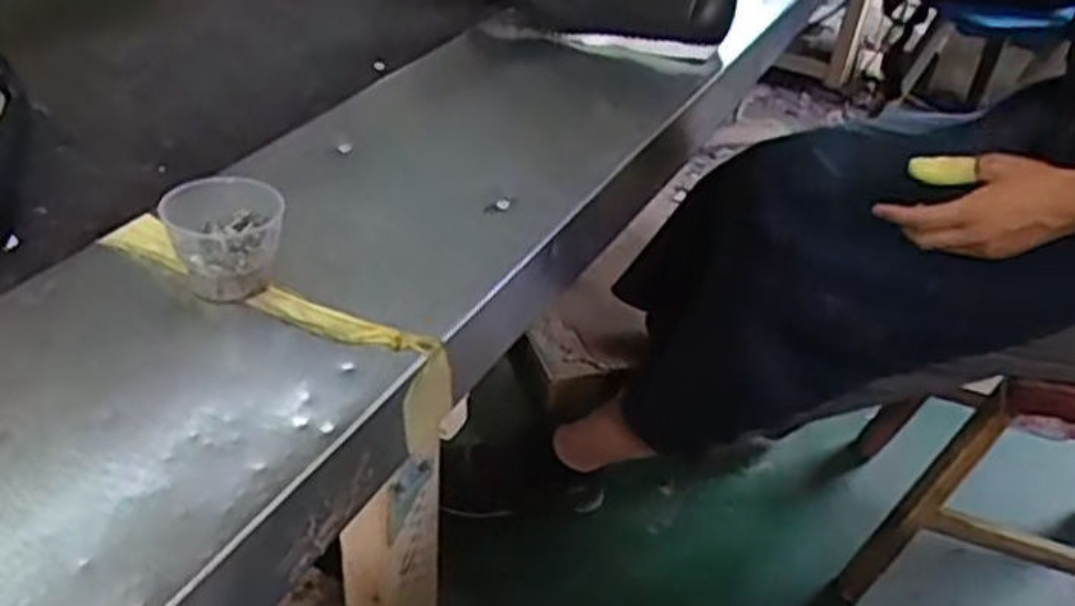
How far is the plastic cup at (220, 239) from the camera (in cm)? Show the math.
Endpoints: (155, 210), (285, 210)
True size ≈ 7.2 cm
Apparent size = 285 - 155 = 130 px
Focal length ≈ 940 px
Depth = focal length × true size / apparent size = 940 × 7.2 / 130 = 52.1 cm
